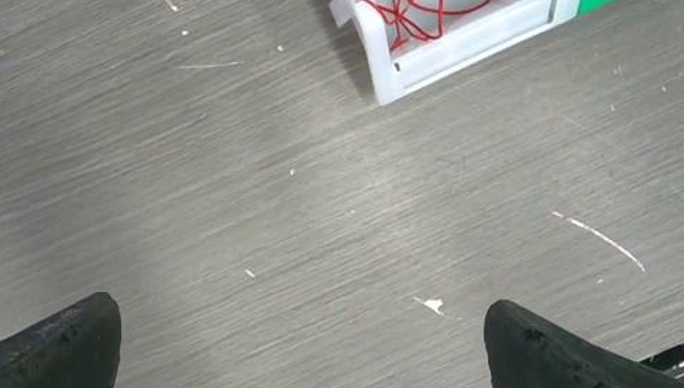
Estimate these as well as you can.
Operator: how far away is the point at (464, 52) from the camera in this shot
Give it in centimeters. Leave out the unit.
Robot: 34.3
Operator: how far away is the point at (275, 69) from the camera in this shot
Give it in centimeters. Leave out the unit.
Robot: 36.5
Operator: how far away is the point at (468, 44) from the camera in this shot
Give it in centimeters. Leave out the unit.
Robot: 34.0
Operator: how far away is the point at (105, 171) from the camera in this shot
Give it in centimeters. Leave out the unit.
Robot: 36.2
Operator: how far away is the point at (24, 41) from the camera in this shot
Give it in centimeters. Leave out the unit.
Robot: 34.5
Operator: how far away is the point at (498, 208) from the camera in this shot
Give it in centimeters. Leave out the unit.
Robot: 39.6
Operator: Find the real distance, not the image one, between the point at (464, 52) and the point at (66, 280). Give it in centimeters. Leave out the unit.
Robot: 27.4
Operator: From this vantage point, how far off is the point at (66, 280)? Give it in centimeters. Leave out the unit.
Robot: 37.0
